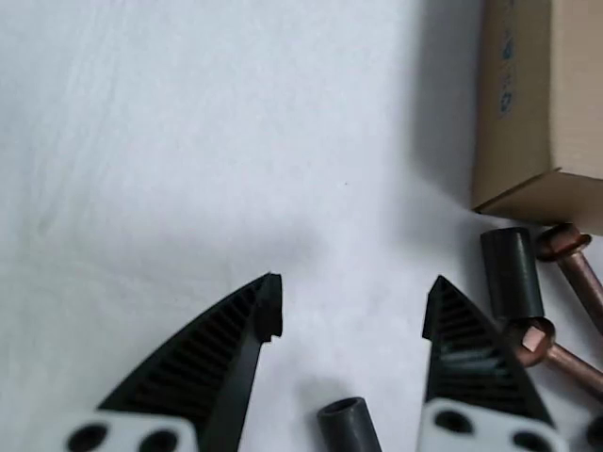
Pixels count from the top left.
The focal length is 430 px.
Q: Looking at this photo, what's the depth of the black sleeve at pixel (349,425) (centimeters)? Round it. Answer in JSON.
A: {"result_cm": 14}
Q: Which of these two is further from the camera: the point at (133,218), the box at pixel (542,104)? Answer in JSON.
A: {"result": "point at (133,218)"}
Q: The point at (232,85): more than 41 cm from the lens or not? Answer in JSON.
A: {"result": false}
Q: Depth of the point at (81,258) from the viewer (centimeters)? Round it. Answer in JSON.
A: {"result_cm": 15}
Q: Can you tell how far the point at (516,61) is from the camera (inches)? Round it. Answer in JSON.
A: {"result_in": 6}
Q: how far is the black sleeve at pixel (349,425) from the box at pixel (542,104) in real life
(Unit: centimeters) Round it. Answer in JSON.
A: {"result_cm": 12}
